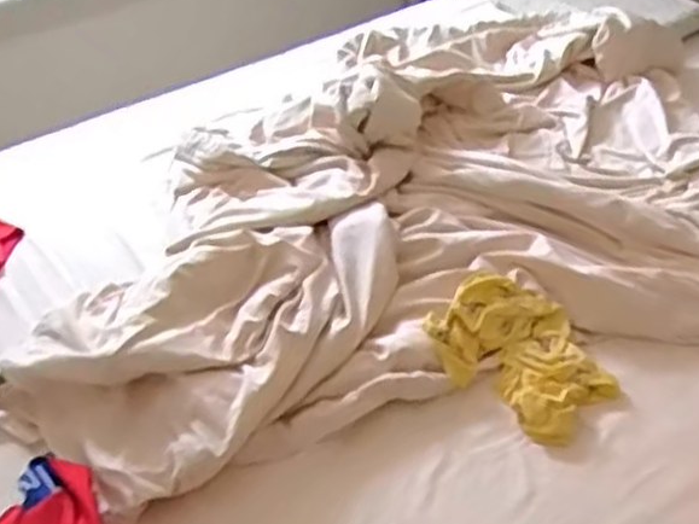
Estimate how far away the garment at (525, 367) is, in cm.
120.0
